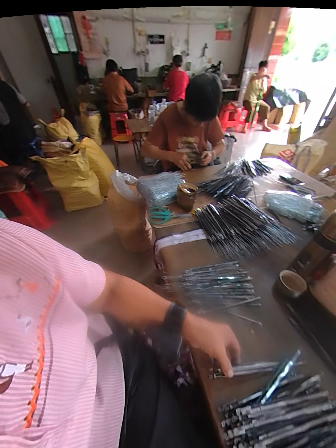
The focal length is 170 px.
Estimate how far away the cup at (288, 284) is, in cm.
47.3
